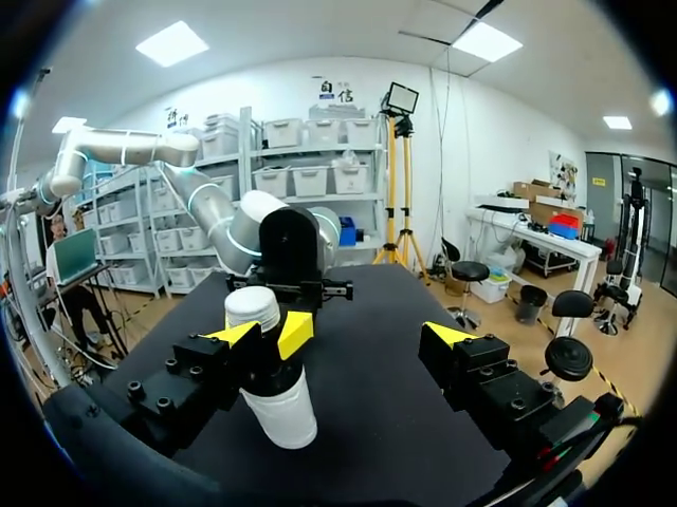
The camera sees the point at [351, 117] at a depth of 203.3 cm.
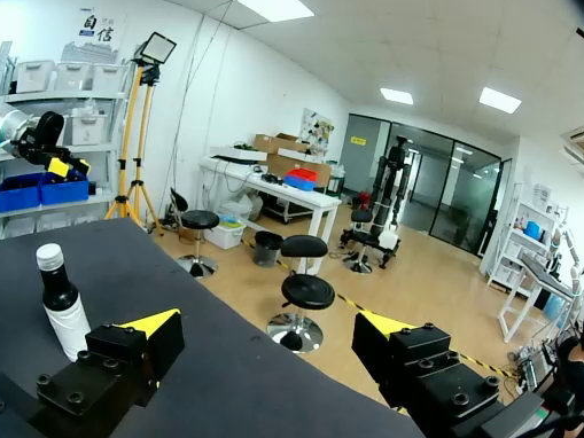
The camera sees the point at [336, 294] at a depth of 201.8 cm.
